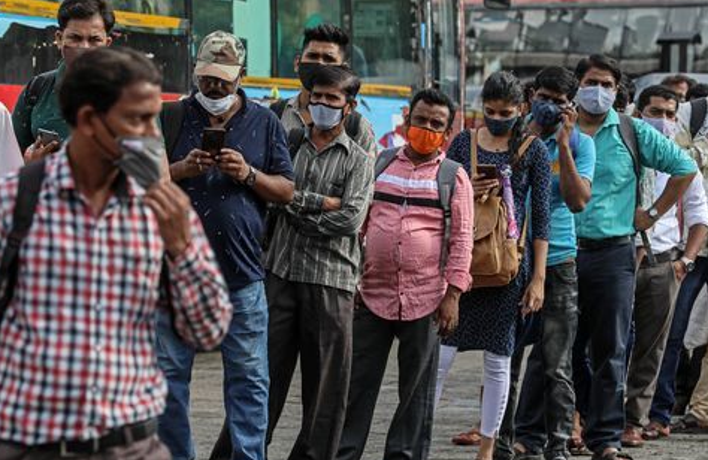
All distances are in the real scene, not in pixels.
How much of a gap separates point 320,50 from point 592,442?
2.93 m

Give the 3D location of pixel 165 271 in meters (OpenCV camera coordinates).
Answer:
(-0.42, 0.09, 8.47)

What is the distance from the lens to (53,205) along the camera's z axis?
319 inches

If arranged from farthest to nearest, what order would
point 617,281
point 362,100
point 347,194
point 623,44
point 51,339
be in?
point 623,44 > point 362,100 > point 617,281 > point 347,194 > point 51,339

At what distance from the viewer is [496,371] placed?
1690 centimetres

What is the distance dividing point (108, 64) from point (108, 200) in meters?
0.30

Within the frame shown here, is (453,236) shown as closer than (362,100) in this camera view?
Yes

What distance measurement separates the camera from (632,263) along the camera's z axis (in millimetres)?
18638

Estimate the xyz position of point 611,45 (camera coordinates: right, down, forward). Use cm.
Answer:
(339, -243, 4991)

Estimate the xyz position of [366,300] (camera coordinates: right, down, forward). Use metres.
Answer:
(0.05, 0.30, 16.15)

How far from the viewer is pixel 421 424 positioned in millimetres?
16277

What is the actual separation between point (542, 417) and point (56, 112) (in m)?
5.37

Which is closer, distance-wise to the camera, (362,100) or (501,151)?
(501,151)

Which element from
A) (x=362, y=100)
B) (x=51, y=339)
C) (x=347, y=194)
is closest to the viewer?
(x=51, y=339)

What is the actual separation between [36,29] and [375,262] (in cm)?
693

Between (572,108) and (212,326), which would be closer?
(212,326)

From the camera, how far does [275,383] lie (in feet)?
52.1

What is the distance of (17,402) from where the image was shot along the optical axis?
8016 millimetres

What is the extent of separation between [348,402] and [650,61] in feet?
108

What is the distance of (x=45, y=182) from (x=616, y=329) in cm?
1058

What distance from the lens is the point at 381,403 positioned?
23694 millimetres

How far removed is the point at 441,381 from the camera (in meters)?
17.0

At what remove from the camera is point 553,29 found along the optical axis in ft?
168
